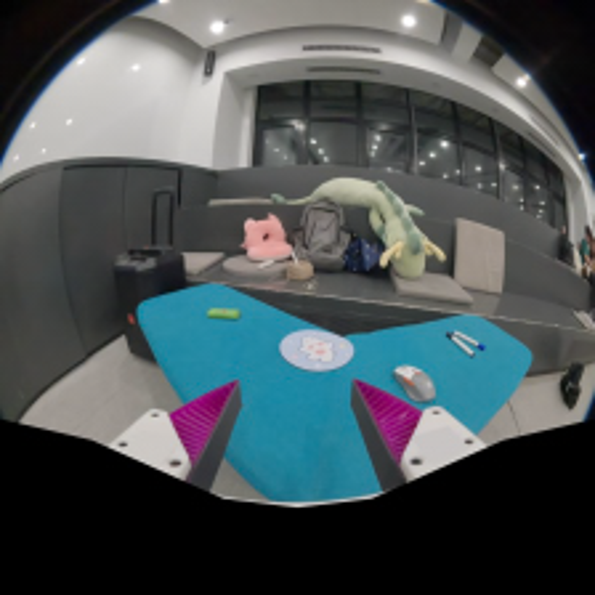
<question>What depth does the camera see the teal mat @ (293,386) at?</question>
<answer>47.9 centimeters</answer>
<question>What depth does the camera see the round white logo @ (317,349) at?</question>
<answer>61.5 centimeters</answer>
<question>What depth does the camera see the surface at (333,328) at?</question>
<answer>106.2 centimeters</answer>
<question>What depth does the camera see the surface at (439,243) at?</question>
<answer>133.5 centimeters</answer>
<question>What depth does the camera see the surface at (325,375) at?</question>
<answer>51.5 centimeters</answer>
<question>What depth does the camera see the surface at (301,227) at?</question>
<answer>138.6 centimeters</answer>
